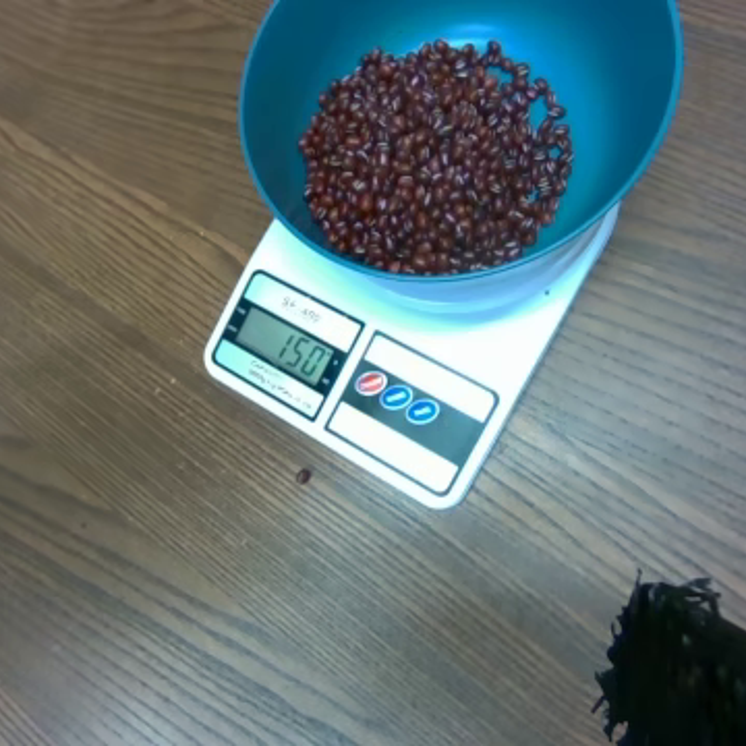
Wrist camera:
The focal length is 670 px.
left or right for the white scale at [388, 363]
right

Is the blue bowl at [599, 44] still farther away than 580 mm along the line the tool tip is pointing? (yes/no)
no

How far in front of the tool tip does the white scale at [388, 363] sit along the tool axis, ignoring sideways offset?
229 mm

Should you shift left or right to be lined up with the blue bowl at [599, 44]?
right

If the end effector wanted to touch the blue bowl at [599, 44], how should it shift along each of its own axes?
right 127 mm, up 80 mm, forward 245 mm

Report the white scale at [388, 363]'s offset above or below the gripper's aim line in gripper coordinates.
down 62 mm

